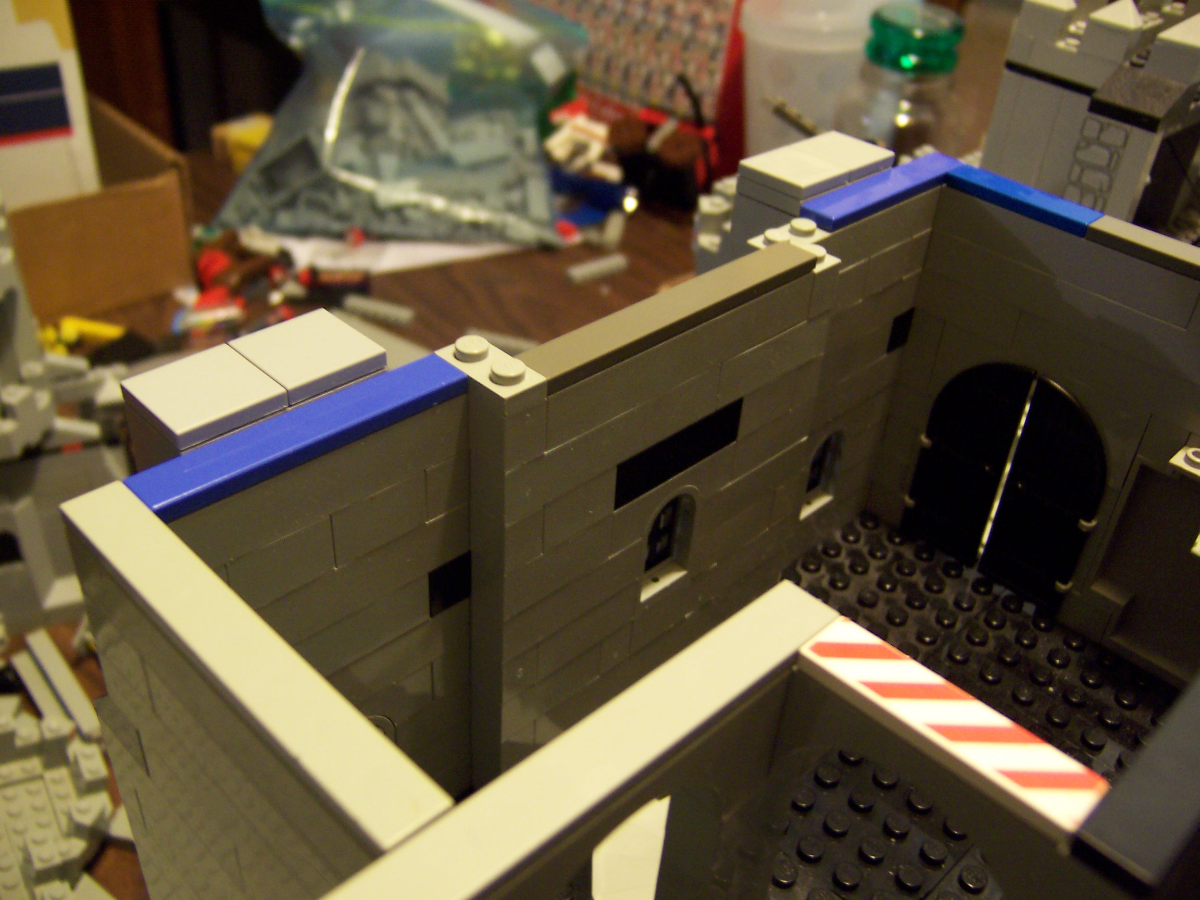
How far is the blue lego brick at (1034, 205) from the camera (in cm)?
23.5
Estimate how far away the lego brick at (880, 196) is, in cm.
23.5
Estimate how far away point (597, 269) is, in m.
0.797
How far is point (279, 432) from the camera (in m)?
0.152
